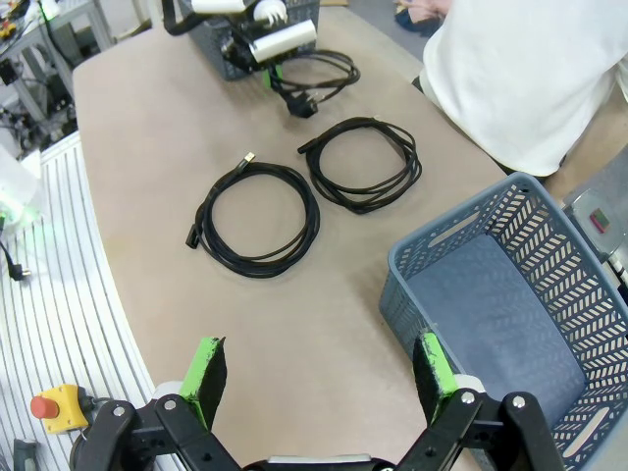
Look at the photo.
(1) how far between the spot at (374, 156) and the spot at (439, 252)
A: 9 cm
B: 19 cm
C: 28 cm
D: 13 cm
Solution: B
(2) From the camera, how far is the spot at (309, 135)?
A: 55 cm
B: 179 cm
C: 99 cm
D: 30 cm
Solution: A
(3) distance camera the spot at (439, 252)
A: 42 cm
B: 21 cm
Solution: A
(4) I want to know how far the spot at (212, 138) is from the camera.
A: 55 cm
B: 77 cm
Solution: A
(5) What's the depth of the spot at (335, 12) in this frame?
A: 515 cm
B: 110 cm
C: 51 cm
D: 238 cm
Solution: D
(6) Calculate the distance from the spot at (158, 314) to the spot at (335, 12).
A: 276 cm
B: 398 cm
Solution: A
(7) What's the depth to the spot at (374, 156)?
A: 53 cm
B: 90 cm
Solution: A
(8) If I'm looking through this camera, how far away is the spot at (158, 314)?
A: 26 cm
B: 41 cm
Solution: B
